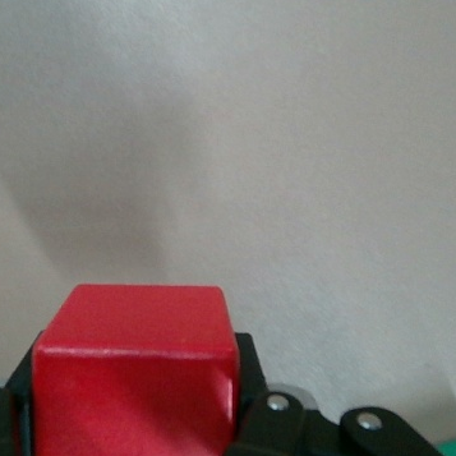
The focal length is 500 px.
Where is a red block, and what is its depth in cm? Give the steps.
Pixel: (137, 362)
Edges: (35, 388), (238, 388)
Size in the image = 238 - 35 = 203 px
Physical size ≈ 4.8 cm
Distance from the camera = focal length × physical size / size in the image = 500 × 4.8 / 203 = 11.8 cm
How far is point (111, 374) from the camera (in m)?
0.114
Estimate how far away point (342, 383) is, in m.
0.247
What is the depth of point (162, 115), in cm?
23.1
